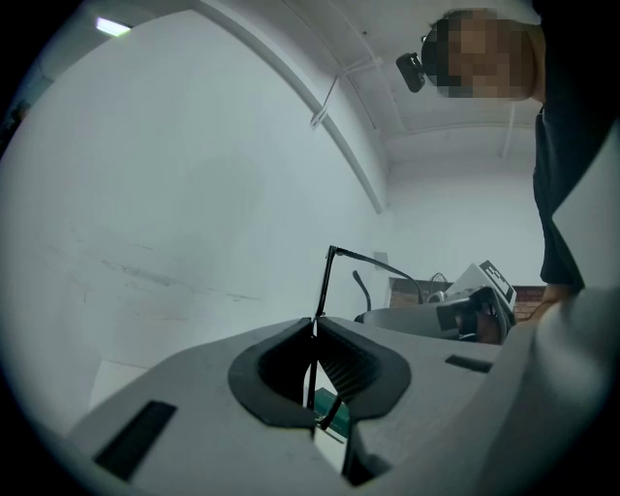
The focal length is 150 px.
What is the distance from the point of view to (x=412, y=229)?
1.437 m

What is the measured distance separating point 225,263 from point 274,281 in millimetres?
211

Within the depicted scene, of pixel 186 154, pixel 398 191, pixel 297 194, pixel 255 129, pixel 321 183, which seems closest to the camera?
pixel 186 154

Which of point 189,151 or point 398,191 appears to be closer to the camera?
point 189,151

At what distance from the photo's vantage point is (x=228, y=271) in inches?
16.93

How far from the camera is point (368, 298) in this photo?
139.1 cm

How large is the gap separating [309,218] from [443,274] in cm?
141.0

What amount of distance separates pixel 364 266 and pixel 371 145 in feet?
4.214

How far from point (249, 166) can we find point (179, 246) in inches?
13.77

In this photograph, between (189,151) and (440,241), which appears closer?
(189,151)

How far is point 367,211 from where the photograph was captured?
1325 mm

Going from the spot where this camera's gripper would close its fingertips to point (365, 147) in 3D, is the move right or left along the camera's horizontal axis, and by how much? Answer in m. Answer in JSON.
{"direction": "right", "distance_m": 0.511}

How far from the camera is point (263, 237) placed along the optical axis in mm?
526

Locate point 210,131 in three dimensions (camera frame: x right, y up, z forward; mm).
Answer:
(-316, 367, 337)

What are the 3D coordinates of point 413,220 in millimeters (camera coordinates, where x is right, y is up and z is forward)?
(1176, 300, 1461)

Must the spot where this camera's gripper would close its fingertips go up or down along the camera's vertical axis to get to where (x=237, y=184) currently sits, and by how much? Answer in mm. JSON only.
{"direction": "up", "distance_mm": 261}

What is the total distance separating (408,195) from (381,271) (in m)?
1.049

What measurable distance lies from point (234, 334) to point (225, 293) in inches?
6.41

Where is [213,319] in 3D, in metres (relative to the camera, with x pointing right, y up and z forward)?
(-0.308, -0.232, 0.388)

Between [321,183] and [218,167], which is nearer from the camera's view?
[218,167]

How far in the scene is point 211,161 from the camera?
361 millimetres

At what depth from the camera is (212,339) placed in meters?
0.378

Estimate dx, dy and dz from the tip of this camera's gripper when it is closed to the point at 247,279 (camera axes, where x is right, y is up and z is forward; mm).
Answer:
(-228, -62, 372)

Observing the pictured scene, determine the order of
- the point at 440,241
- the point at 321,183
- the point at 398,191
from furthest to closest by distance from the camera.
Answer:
1. the point at 398,191
2. the point at 440,241
3. the point at 321,183

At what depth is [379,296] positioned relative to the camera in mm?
1386

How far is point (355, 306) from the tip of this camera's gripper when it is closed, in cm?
122.2

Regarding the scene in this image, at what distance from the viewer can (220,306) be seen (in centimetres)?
40.8
